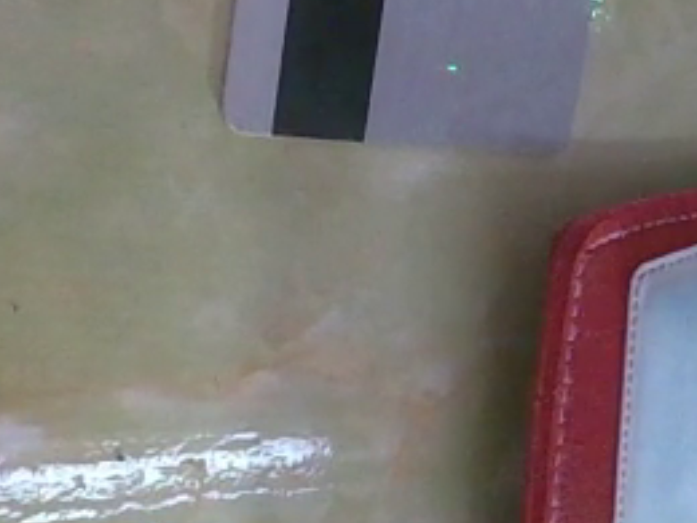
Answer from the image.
(1) From this vantage point, how far off is point (593,374) (centimeters)? Tell me briefly.
Solution: The depth is 14 cm.
(2) So how far away from us is point (481,44) in this picture (centimeters)? Tell me briefly.
Solution: 13 cm from the camera.
(3) Quick one: depth of point (156,272) (centimeters)? Tell me briefly.
Solution: Looks like 12 cm.
(4) What's the depth of point (314,438) in this frame (centimeters)? Tell me briefly.
Solution: 14 cm from the camera.
